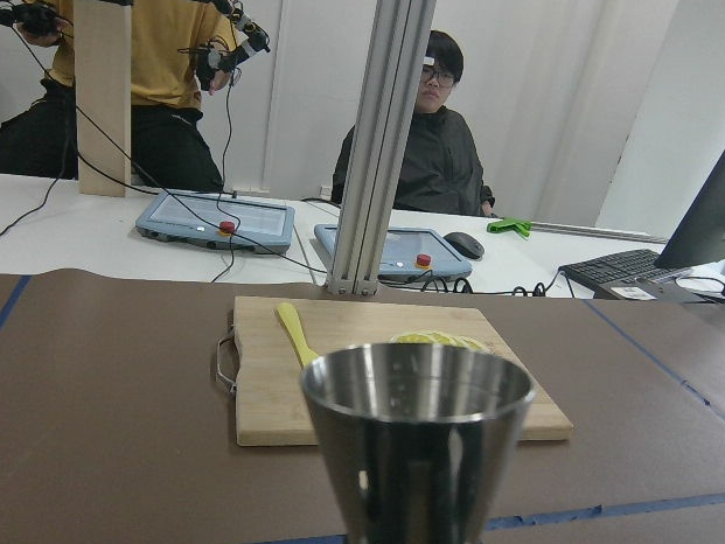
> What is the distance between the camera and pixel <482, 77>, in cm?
around 270.1 cm
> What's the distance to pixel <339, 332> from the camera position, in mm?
around 622 mm
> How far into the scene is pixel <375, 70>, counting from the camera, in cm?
around 61.5 cm
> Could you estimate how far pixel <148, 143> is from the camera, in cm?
around 147.8 cm
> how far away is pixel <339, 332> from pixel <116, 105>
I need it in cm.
around 82.3 cm
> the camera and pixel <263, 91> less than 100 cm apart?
no
